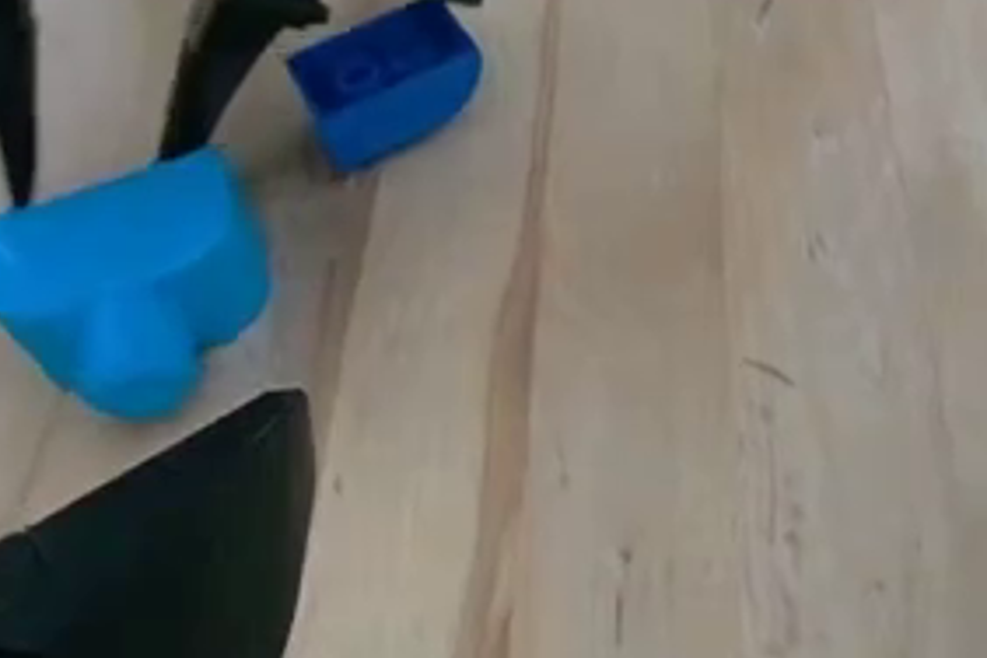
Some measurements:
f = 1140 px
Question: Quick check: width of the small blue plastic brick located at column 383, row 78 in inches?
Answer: 1.9 inches

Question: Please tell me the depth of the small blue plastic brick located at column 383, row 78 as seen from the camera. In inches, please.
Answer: It's 12.2 inches away.

